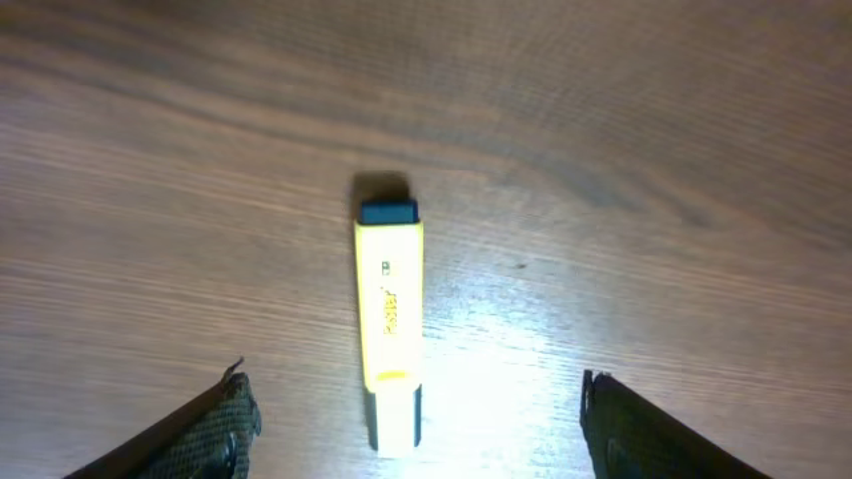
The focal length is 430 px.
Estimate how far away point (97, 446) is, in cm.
18.8
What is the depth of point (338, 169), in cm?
16.4
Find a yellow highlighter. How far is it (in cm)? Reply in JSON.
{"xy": [389, 226], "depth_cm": 15.9}
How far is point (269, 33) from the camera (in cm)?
14.7
